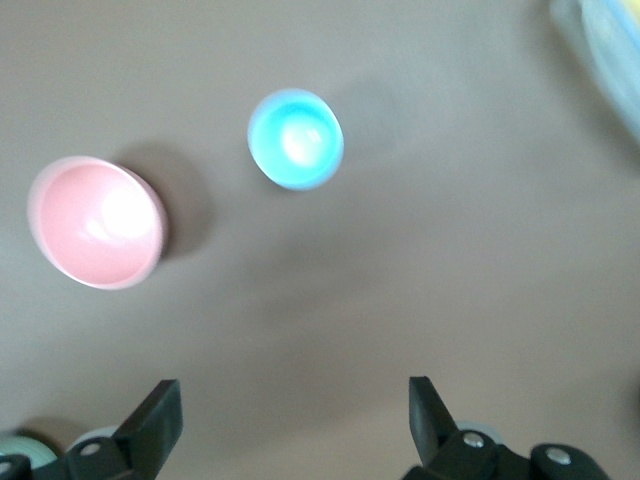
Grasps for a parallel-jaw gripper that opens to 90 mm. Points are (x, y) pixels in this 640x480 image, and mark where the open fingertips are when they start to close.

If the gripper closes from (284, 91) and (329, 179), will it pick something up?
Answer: Yes

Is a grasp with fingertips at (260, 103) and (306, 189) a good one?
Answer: Yes

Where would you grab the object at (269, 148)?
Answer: [[295, 90], [303, 190]]

